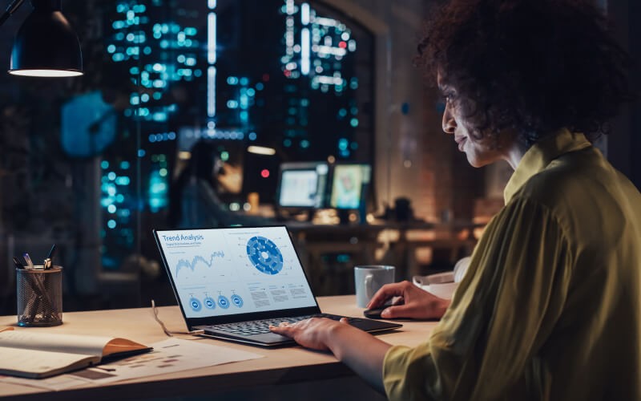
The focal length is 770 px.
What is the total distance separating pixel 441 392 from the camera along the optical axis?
1.08 m

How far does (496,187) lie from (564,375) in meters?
7.22

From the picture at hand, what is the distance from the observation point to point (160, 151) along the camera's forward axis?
5691 mm

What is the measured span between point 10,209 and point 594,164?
12.7ft

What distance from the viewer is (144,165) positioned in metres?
5.56

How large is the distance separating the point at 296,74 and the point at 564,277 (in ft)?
21.3

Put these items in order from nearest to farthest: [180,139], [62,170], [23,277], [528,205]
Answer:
[528,205], [23,277], [62,170], [180,139]

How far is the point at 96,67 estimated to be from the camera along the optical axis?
4.52 metres

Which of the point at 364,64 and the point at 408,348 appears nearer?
the point at 408,348

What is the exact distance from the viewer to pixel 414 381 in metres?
1.11

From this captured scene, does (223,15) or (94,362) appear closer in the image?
(94,362)

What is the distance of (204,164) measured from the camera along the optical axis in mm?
6020

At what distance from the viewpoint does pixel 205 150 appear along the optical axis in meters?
6.05

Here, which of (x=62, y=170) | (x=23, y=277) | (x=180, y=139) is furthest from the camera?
(x=180, y=139)

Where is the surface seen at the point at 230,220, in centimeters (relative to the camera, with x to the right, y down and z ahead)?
(-69, 16, 589)

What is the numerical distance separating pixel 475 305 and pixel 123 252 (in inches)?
157

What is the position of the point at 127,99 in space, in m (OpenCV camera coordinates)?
(-1.18, -0.62, 4.71)

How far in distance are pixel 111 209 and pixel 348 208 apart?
216 cm

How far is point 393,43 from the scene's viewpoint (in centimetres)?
794

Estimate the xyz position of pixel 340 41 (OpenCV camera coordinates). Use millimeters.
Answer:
(208, -1622, 7867)

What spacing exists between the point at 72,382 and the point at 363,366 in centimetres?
44

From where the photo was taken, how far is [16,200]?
4391mm

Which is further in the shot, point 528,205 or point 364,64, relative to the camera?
point 364,64
